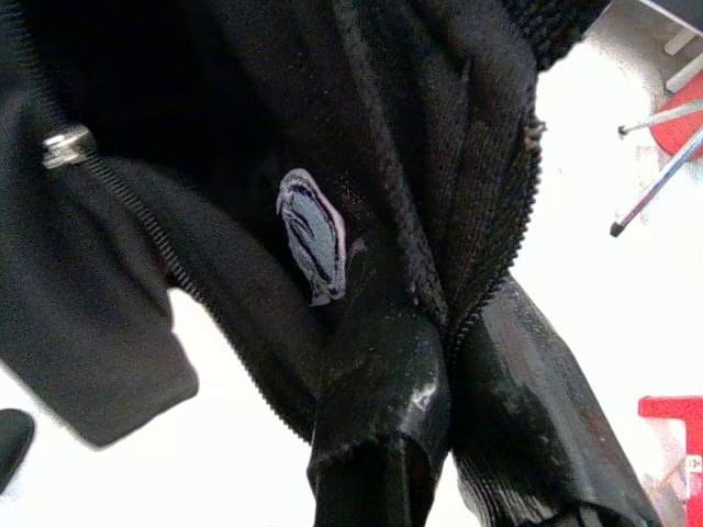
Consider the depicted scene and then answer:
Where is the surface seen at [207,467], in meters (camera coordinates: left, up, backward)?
(0.216, -0.306, -0.642)

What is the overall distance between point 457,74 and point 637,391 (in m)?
1.113

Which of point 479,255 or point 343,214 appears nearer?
point 479,255

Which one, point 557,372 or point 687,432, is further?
point 687,432

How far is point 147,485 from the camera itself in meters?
0.615

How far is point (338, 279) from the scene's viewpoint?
0.355 feet

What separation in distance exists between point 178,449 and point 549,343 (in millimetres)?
697

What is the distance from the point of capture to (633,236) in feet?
3.660

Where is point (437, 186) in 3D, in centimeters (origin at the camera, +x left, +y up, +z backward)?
(-1.2, 1.0, -6.2)

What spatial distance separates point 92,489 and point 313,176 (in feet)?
2.261

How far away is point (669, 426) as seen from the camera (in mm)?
932

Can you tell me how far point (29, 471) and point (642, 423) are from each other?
3.597 feet

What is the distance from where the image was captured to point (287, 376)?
10.2cm

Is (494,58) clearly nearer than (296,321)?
Yes

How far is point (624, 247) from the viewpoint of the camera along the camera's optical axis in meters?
1.089

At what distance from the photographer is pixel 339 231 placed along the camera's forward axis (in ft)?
0.347

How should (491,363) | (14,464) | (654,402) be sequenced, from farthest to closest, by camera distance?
1. (654,402)
2. (14,464)
3. (491,363)

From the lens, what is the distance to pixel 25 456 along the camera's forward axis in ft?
1.977

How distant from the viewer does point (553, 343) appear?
61 millimetres

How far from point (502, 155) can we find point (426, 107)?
0.046ft

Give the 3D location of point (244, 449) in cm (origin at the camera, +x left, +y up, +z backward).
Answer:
(16.6, -29.0, -66.4)

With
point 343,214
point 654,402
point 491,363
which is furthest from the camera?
point 654,402
